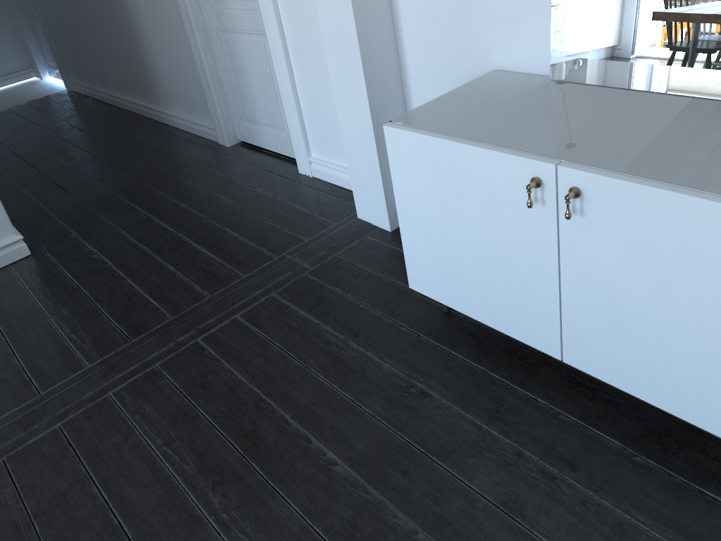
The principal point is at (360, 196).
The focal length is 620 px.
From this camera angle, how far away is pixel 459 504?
1537 millimetres

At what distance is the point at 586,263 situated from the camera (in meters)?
1.52

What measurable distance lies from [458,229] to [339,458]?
0.73 metres

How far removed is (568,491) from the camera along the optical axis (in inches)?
59.8

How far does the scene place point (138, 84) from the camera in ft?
16.2

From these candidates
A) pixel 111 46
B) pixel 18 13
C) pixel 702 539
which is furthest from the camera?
pixel 18 13

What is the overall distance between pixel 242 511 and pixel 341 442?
0.32m

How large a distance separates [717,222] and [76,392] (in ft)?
6.65

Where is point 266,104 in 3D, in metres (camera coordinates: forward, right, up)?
(3.64, -0.55, 0.54)

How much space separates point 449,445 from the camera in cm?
170

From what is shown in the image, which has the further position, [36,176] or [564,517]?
[36,176]

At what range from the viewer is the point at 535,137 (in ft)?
25.3

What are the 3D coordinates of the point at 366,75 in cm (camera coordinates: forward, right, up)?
(245, 2, 48)

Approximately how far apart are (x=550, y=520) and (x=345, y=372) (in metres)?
0.77

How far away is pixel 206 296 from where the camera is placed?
2554 millimetres

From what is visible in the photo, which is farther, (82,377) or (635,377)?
(82,377)

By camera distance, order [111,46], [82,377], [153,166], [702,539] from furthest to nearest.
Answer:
1. [111,46]
2. [153,166]
3. [82,377]
4. [702,539]

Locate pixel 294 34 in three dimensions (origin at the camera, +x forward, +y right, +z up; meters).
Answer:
(3.03, -0.32, 0.79)

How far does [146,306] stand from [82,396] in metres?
0.51

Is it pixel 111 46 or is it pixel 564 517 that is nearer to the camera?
pixel 564 517

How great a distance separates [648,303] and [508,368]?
60 cm

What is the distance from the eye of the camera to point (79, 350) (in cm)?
238

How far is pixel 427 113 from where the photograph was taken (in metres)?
6.82
